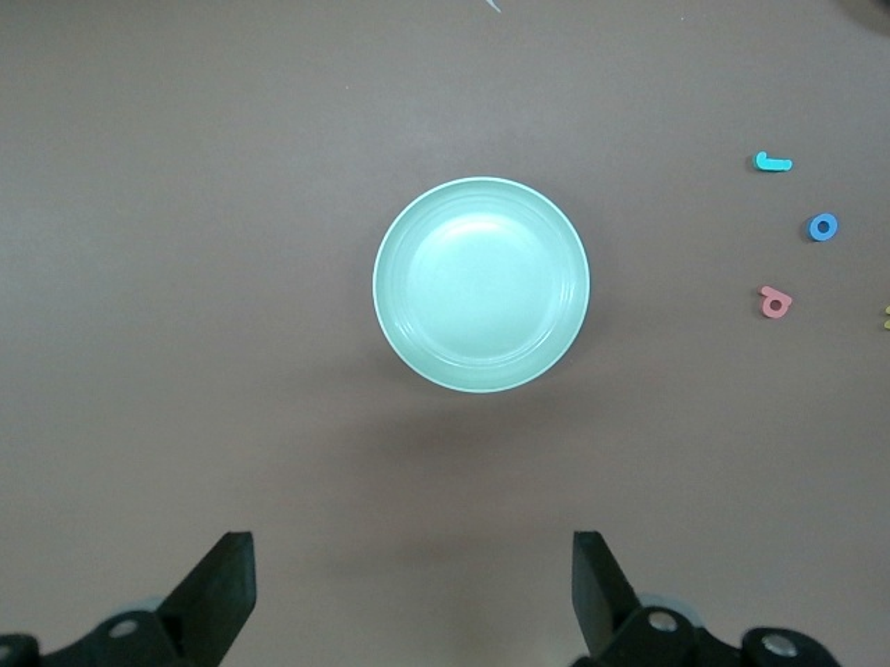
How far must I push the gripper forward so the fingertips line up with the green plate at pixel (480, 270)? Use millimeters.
It's 356 mm.
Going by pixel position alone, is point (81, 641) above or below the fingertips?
In the frame, point (81, 641) is below the fingertips.
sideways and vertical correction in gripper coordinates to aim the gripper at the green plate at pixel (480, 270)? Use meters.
It's 0.04 m right and 0.10 m up in the gripper's frame.
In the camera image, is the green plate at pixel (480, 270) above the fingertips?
Yes.
